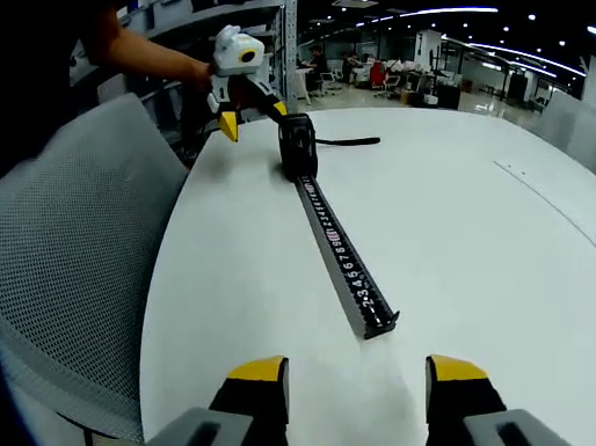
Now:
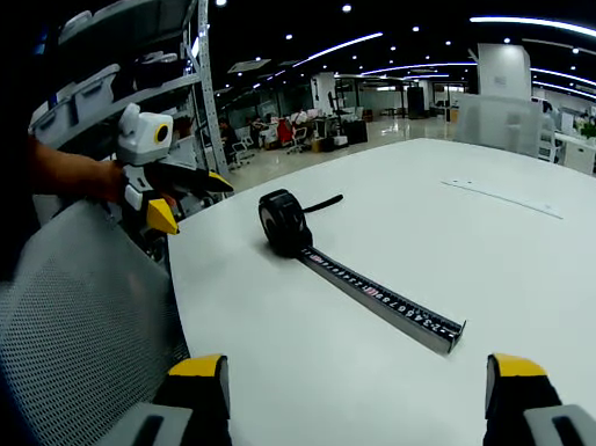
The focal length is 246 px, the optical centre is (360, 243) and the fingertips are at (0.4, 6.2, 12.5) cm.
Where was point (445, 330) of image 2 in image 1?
[375, 311]
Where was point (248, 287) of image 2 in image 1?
[238, 197]
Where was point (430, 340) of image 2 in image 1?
[354, 314]
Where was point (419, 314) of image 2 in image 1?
[361, 279]
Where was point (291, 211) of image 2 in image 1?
[300, 135]
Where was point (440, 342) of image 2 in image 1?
[359, 322]
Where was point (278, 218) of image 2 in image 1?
[287, 139]
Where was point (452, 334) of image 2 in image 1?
[379, 320]
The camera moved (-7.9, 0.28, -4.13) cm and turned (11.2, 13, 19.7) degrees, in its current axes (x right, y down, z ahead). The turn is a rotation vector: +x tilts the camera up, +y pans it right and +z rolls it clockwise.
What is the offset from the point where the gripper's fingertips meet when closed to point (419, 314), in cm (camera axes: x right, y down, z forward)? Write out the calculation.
Match in image 1: (361, 279)
Lens distortion: small
Corrected for the turn = (361, 279) rotated by (-11.2, -13, -19.7) degrees = (326, 338)
Parallax in x = 326 - 419 = -93 px
Pixels from centre = 326 - 360 = -34 px
Depth = (focal length · move right - pixels from centre · move ahead) / parallax = (246 · (-7.9) - (-34) · (-4.13)) / (-93) = (-1943.4 - 140.42) / (-93) = -2083.82 / (-93) = 22.4 cm
Right of the camera ≈ 5.6 cm
Down from the camera ≈ 6.9 cm
From the fingertips = (right, down, depth) - fingertips = (5.6, 6.9, 22.4) - (0.4, 6.2, 12.5) = (5.2, 0.7, 9.9) cm
Between the fingers? no
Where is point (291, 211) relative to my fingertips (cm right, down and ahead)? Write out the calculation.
Match in image 1: (300, 135)
Lens distortion: too large to triangulate
Estimated depth ≈ 31.8 cm
Right of the camera ≈ -9.2 cm
Down from the camera ≈ -4.2 cm
From the fingertips = (right, down, depth) - fingertips = (-9.2, -4.2, 31.8) - (0.4, 6.2, 12.5) = (-9.6, -10.4, 19.3) cm
Between the fingers? no
